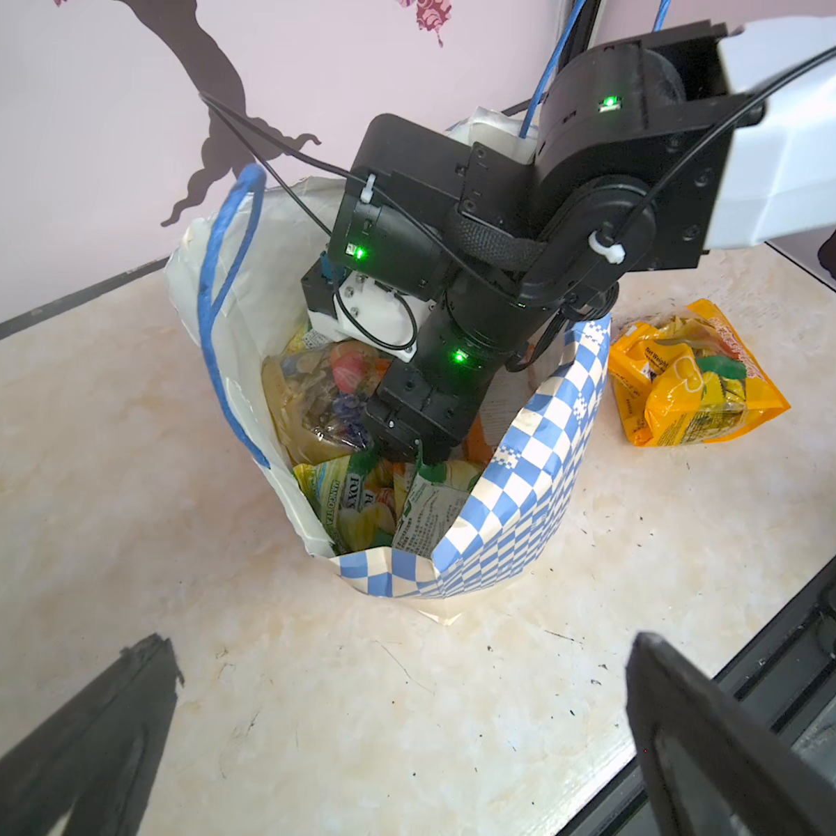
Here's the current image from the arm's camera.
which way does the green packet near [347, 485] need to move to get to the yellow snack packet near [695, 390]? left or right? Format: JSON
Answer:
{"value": "right"}
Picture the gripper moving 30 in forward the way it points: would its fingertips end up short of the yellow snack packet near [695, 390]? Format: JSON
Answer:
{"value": false}
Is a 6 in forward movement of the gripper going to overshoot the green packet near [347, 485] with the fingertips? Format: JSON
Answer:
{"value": false}
